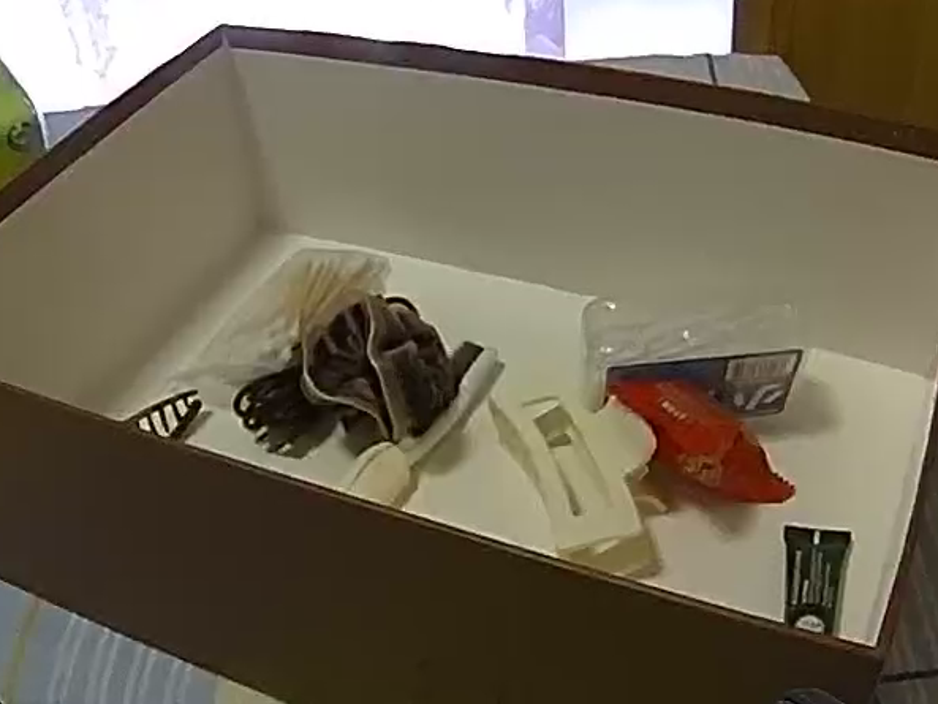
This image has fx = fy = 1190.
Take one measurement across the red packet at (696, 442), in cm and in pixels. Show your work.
True size ~ 6.3 cm
Endpoints: (641, 378), (751, 505)
Size in the image = sqrt((751 - 641)**2 + (505 - 378)**2) = 168 px
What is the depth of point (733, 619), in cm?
25.1
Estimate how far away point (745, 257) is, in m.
0.472
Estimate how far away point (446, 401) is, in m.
0.466
